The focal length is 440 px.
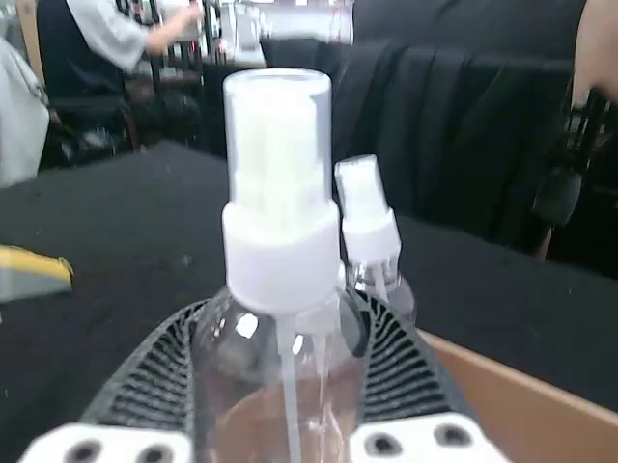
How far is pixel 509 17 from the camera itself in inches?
21.24

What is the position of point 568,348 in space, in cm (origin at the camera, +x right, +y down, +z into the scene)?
(17.3, 8.0, 28.7)

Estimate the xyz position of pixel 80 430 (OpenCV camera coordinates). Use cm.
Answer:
(-3.8, 3.5, 7.6)

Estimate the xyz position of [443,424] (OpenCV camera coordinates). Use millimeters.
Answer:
(25, 35, 78)

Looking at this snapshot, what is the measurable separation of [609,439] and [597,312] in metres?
0.148

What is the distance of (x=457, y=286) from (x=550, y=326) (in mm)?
66

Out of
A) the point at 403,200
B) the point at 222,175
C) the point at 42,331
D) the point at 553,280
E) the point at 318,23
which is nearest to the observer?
the point at 42,331

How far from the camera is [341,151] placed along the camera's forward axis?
0.604 meters

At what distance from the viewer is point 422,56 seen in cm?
53.0

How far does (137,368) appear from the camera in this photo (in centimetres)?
9.2

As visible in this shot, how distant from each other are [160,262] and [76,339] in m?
0.087

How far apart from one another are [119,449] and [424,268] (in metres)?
0.309

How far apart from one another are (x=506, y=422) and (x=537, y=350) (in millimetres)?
84

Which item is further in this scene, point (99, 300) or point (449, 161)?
point (449, 161)

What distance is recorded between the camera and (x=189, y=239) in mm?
378

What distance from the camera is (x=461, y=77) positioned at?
52.3 centimetres

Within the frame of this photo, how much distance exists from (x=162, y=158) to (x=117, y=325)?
0.952ft

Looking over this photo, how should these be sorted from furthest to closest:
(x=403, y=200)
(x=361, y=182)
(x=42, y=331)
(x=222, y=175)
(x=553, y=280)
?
(x=403, y=200)
(x=222, y=175)
(x=553, y=280)
(x=42, y=331)
(x=361, y=182)

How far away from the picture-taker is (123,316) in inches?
11.69

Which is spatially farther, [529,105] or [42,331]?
[529,105]

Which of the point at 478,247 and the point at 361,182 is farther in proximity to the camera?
the point at 478,247

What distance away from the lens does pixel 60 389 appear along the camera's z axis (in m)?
0.247

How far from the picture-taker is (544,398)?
0.206 metres
